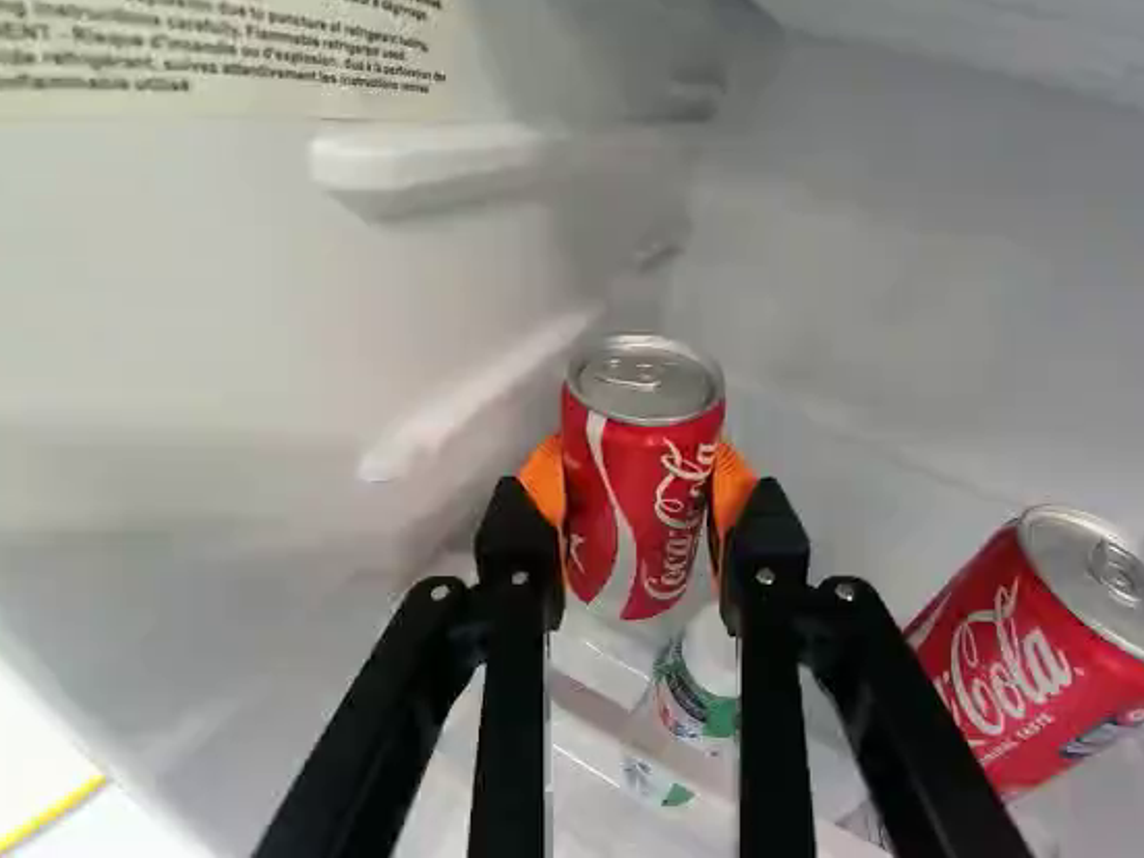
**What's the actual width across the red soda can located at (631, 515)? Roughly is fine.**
About 5 cm.

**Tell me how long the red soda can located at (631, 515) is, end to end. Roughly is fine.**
About 11 cm.

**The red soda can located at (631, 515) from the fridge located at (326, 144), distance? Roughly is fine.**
About 13 cm.

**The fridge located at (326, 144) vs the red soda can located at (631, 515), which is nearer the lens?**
The fridge.

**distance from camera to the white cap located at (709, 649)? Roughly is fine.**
About 23 cm.

